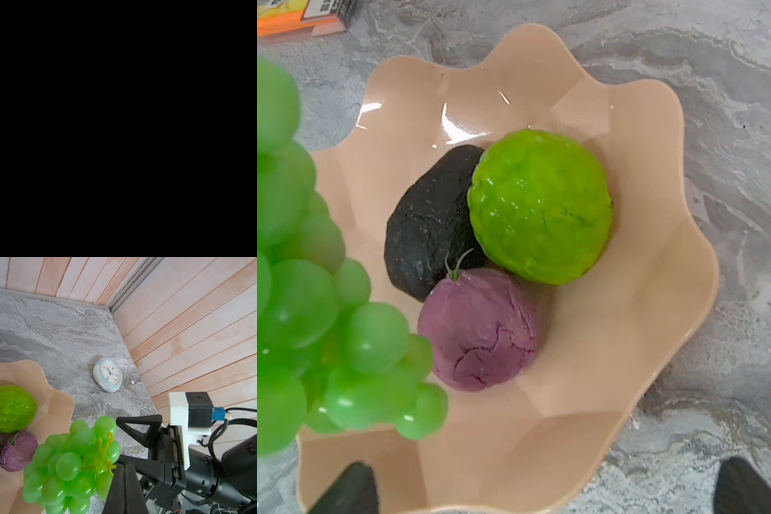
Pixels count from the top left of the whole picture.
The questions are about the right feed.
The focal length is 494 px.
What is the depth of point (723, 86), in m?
0.331
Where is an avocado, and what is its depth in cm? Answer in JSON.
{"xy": [428, 223], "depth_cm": 26.9}
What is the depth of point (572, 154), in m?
0.249
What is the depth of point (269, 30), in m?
0.482
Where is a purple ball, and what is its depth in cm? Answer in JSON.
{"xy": [480, 337], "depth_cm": 22.8}
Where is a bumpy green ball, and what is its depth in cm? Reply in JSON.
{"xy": [539, 205], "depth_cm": 23.3}
